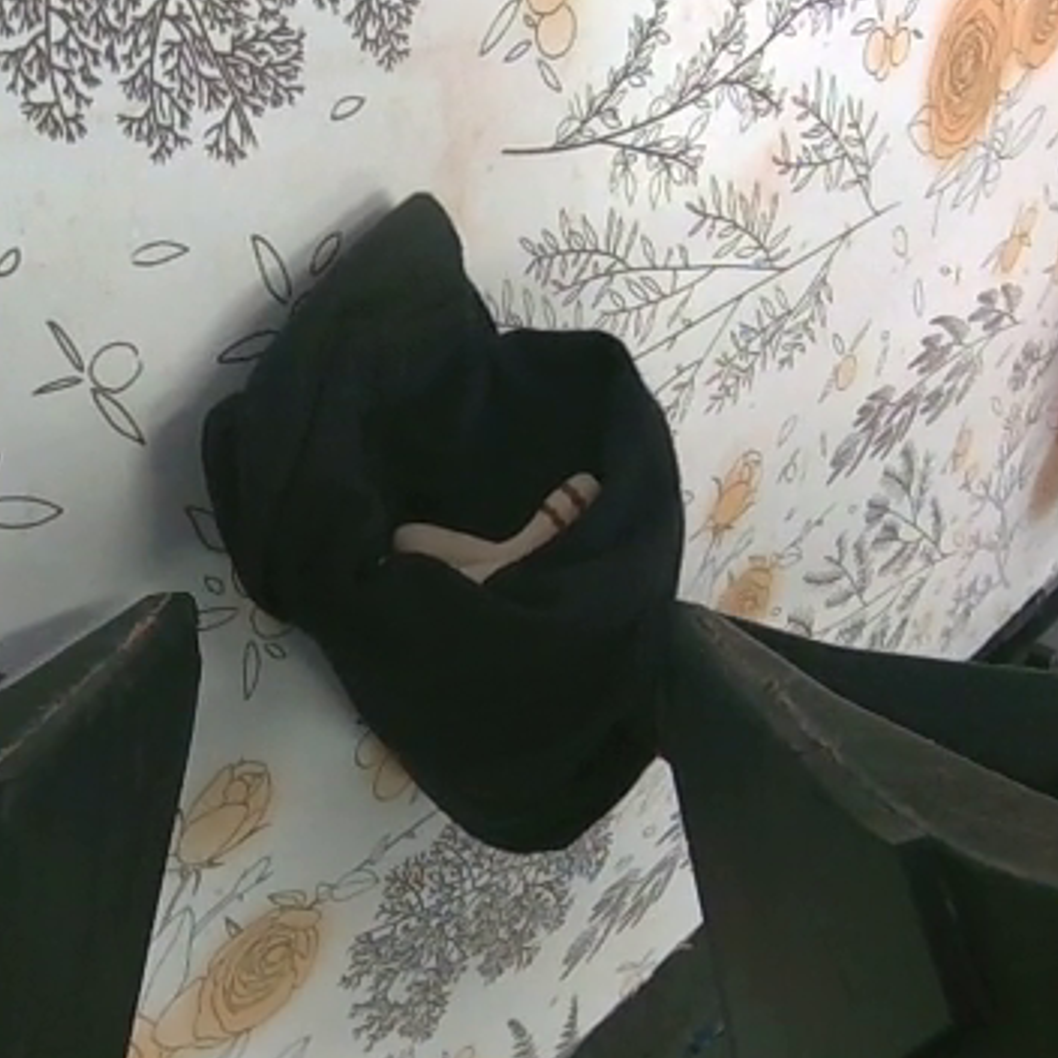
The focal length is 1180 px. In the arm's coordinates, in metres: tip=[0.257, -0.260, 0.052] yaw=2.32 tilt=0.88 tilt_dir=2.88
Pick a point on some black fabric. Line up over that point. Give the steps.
Black fabric: pixel (389, 410)
Going straight down, the gripper lands at: (336, 575)
Error right in the image ≈ 0.014 m
Error up in the image ≈ 0.018 m
Image right, in the arm's axes = (cos(yaw), sin(yaw)) = (cos(2.32), sin(2.32)) = (-0.681, 0.732)
Image up, in the arm's axes = (-sin(yaw), cos(yaw)) = (-0.732, -0.681)
Move = error right × image right + error up × image up = 0.014 × (-0.681, 0.732) + 0.018 × (-0.732, -0.681) = (-0.023, -0.002) m
Target = tip + move = (0.257, -0.260) + (-0.023, -0.002) = (0.234, -0.262) m
Distance to move = √((-0.023)² + (-0.002)²) = 0.023 m
Lined up before moving (within 0.02 m)? 0.023 ≥ 0.02, so no
